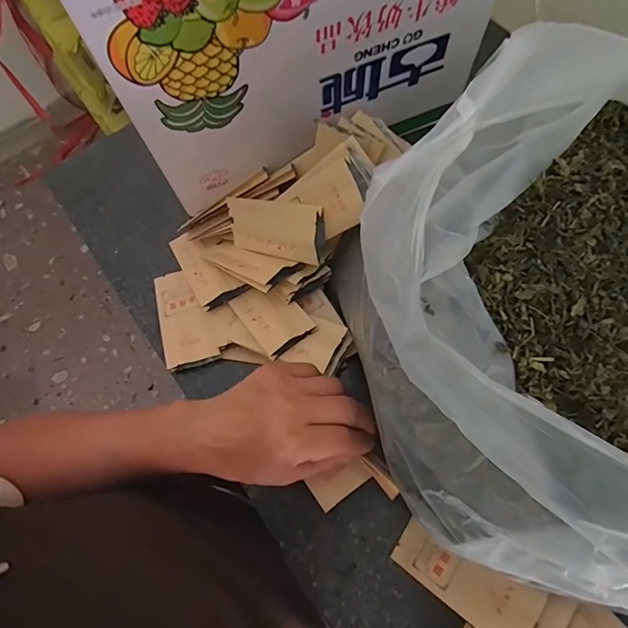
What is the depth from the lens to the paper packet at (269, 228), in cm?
38.7
